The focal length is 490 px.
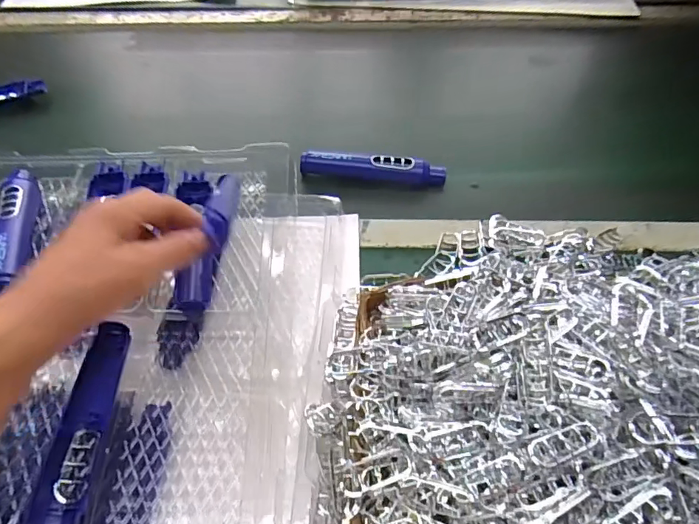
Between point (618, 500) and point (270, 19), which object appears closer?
point (618, 500)

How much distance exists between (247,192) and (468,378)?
308mm

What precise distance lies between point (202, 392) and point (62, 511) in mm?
123

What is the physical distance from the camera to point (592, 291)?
425 millimetres

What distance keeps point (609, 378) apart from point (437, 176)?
0.297m

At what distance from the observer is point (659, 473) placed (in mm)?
342

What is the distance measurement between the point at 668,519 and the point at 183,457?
35.0cm

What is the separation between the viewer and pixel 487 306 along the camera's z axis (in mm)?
419

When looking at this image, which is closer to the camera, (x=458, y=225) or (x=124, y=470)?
(x=124, y=470)

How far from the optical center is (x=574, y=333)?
399 millimetres

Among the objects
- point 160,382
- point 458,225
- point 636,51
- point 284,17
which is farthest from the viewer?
point 284,17

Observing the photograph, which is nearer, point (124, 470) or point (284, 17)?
point (124, 470)

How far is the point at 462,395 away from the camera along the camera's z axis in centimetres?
37.6

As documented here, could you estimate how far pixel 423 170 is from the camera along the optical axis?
0.577 meters

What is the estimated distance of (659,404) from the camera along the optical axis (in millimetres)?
358

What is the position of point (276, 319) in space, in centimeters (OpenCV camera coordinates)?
(-6.9, 5.5, 46.9)

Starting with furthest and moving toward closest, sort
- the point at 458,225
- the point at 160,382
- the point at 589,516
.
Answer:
the point at 458,225 → the point at 160,382 → the point at 589,516

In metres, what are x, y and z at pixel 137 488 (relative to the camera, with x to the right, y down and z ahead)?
(-0.159, 0.170, 0.368)

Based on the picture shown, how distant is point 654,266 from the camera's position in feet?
1.448

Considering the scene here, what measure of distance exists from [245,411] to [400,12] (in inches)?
25.98

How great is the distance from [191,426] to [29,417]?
0.126 meters

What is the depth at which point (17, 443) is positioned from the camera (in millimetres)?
377

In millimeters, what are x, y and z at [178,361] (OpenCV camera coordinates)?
(-150, 87, 431)
